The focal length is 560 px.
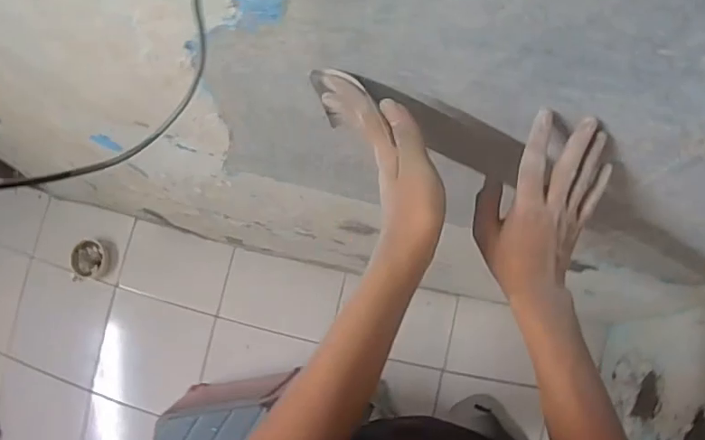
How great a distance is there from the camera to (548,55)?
353 mm

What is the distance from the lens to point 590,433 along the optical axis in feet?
1.325

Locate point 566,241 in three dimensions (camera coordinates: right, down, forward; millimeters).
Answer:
(192, 20, 475)

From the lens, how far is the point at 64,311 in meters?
1.328

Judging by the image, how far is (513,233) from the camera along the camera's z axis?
46.7 cm

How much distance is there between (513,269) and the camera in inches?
18.45

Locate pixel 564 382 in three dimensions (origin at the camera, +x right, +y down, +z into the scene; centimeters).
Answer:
(17.6, 13.8, 43.0)

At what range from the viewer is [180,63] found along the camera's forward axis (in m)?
0.488

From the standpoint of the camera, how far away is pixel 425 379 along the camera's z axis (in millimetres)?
1386

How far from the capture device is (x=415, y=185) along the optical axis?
416 mm

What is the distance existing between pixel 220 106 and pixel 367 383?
33.2 cm

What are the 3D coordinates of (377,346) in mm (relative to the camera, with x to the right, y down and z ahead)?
(18, 94, 407)

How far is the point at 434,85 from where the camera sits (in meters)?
0.437
